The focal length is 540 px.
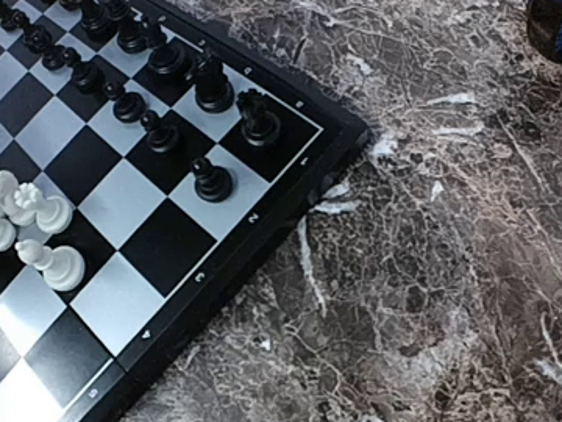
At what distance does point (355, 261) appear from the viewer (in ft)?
0.717

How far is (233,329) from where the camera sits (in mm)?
216

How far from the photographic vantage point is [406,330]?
0.205m

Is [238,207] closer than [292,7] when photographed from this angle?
Yes

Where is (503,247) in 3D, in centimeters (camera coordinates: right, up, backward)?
(9.3, -1.5, -20.9)

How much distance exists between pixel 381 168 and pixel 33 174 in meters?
0.166

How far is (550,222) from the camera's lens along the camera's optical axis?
0.687ft

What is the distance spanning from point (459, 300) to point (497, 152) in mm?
69

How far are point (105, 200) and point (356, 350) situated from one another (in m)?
0.126

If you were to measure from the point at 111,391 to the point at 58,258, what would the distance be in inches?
2.36

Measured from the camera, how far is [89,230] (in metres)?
0.226

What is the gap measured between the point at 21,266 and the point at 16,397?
60 millimetres

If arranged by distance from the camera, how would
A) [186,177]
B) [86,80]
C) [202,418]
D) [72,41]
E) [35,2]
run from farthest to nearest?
1. [35,2]
2. [72,41]
3. [86,80]
4. [186,177]
5. [202,418]

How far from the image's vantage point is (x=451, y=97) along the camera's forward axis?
23.9 centimetres

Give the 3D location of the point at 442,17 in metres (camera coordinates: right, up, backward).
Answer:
(0.084, 0.099, -0.256)

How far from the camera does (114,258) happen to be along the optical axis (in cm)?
21.9

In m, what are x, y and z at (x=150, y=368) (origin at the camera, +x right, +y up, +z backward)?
(-0.052, -0.063, -0.204)

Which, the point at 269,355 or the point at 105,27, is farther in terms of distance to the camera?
the point at 105,27

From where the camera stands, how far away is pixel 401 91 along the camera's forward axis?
244mm

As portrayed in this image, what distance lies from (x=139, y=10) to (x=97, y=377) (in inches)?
7.52

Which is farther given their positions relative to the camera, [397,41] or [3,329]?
[397,41]

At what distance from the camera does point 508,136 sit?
0.227 m

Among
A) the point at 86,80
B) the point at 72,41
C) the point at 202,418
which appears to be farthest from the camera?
the point at 72,41
